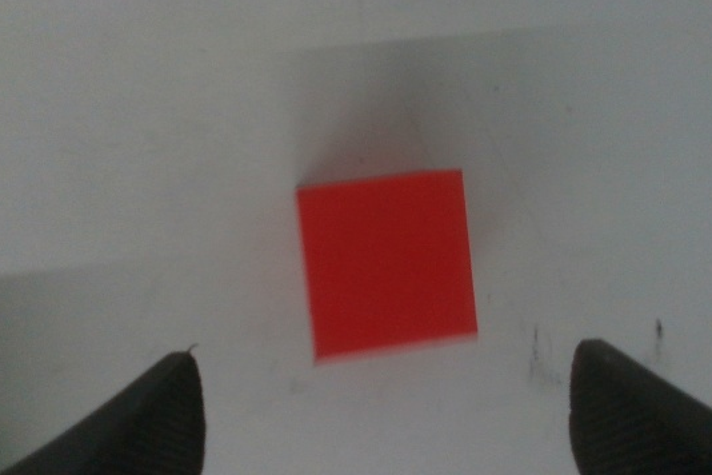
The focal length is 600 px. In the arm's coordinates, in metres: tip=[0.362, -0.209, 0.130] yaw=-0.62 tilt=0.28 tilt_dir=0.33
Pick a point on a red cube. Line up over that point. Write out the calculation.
Red cube: at (387, 262)
Going straight down, the gripper lands at: (347, 314)
Error right in the image ≈ 0.013 m
Error up in the image ≈ 0.015 m
Image right, in the arm's axes = (cos(yaw), sin(yaw)) = (cos(-0.62), sin(-0.62)) = (0.814, -0.581)
Image up, in the arm's axes = (-sin(yaw), cos(yaw)) = (0.581, 0.814)
Move = error right · image right + error up · image up = 0.013 · (0.814, -0.581) + 0.015 · (0.581, 0.814) = (0.019, 0.005) m
New position = tip + move = (0.362, -0.209) + (0.019, 0.005) = (0.381, -0.204) m
Length of the move = √(0.019² + 0.005²) = 0.01965 m
Lined up to begin with (within 0.02 m)? 0.01965 < 0.02, so yes
